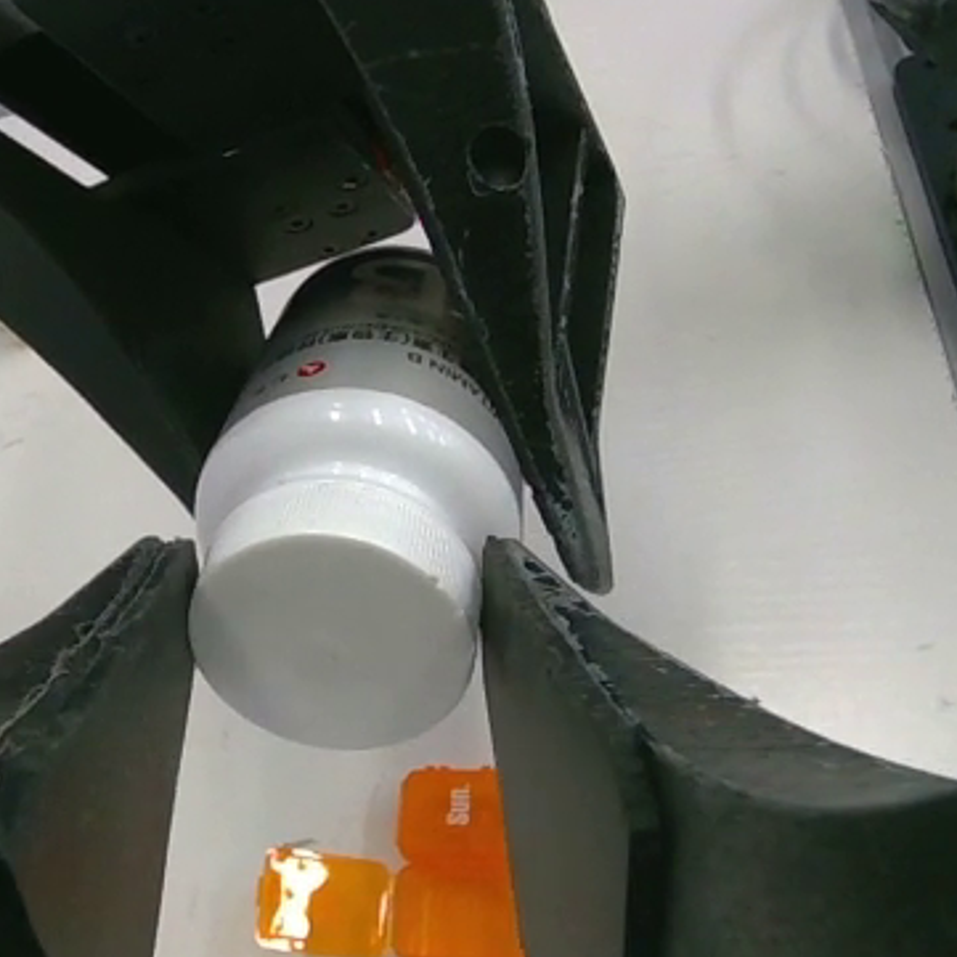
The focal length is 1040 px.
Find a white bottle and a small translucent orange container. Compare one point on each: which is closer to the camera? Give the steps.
White bottle: at (361, 481), depth: about 13.9 cm
Small translucent orange container: at (324, 905), depth: about 30.7 cm
Depths: 13.9 < 30.7
Closer: white bottle
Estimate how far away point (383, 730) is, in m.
0.145
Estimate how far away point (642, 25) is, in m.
0.527
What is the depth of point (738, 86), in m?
0.479
